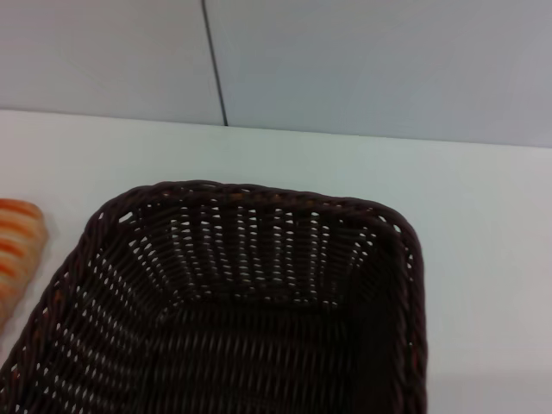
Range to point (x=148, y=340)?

The depth is 36.2 cm.

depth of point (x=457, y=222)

I'd say 42.1 cm.

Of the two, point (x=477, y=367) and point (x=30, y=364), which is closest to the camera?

Looks like point (x=30, y=364).

